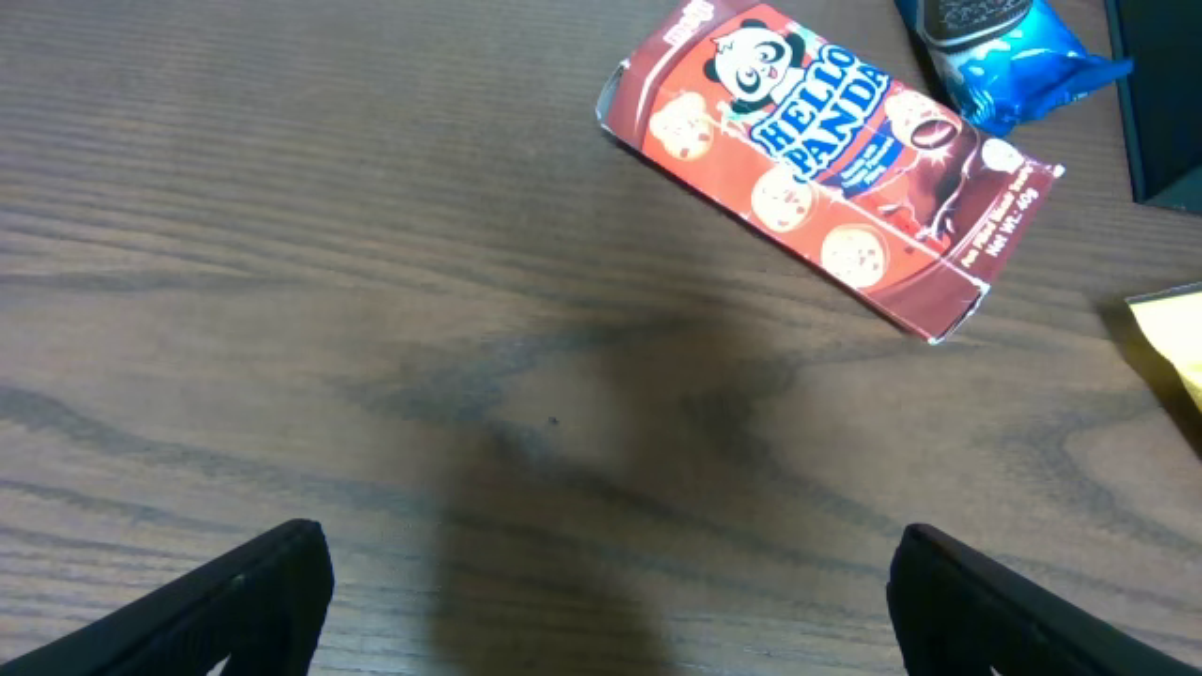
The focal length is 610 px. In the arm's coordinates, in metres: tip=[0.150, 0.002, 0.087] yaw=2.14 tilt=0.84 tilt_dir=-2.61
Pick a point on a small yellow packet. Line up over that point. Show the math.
Small yellow packet: at (1167, 310)
Where the gripper would land: (589, 570)
Error right in the picture ≈ 0.197 m
Error up in the picture ≈ 0.085 m
Picture right, in the arm's axes = (cos(yaw), sin(yaw)) = (cos(2.14), sin(2.14)) = (-0.539, 0.842)
Picture up, in the arm's axes = (-sin(yaw), cos(yaw)) = (-0.842, -0.539)
Move = error right · picture right + error up · picture up = 0.197 · (-0.539, 0.842) + 0.085 · (-0.842, -0.539) = (-0.178, 0.120) m
Goal = tip + move = (0.150, 0.002) + (-0.178, 0.120) = (-0.028, 0.122) m
Length of the move = √((-0.178)² + 0.120²) = 0.215 m
Lined up already (within 0.02 m)? 0.215 ≥ 0.02, so no
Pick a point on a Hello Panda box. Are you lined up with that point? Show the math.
Hello Panda box: at (887, 190)
Where the gripper would land: (589, 570)
Error right in the picture ≈ 0.092 m
Error up in the picture ≈ 0.114 m
Picture right, in the arm's axes = (cos(yaw), sin(yaw)) = (cos(2.14), sin(2.14)) = (-0.539, 0.842)
Picture up, in the arm's axes = (-sin(yaw), cos(yaw)) = (-0.842, -0.539)
Move = error right · picture right + error up · picture up = 0.092 · (-0.539, 0.842) + 0.114 · (-0.842, -0.539) = (-0.146, 0.016) m
Goal = tip + move = (0.150, 0.002) + (-0.146, 0.016) = (0.004, 0.018) m
Length of the move = √((-0.146)² + 0.016²) = 0.147 m
Lined up (within 0.02 m)? 0.147 ≥ 0.02, so no
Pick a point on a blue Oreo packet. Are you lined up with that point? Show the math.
Blue Oreo packet: at (1017, 64)
Where the gripper would land: (589, 570)
Error right in the picture ≈ 0.154 m
Error up in the picture ≈ 0.176 m
Picture right, in the arm's axes = (cos(yaw), sin(yaw)) = (cos(2.14), sin(2.14)) = (-0.539, 0.842)
Picture up, in the arm's axes = (-sin(yaw), cos(yaw)) = (-0.842, -0.539)
Move = error right · picture right + error up · picture up = 0.154 · (-0.539, 0.842) + 0.176 · (-0.842, -0.539) = (-0.231, 0.035) m
Goal = tip + move = (0.150, 0.002) + (-0.231, 0.035) = (-0.081, 0.037) m
Length of the move = √((-0.231)² + 0.035²) = 0.234 m
Lined up (within 0.02 m)? 0.234 ≥ 0.02, so no
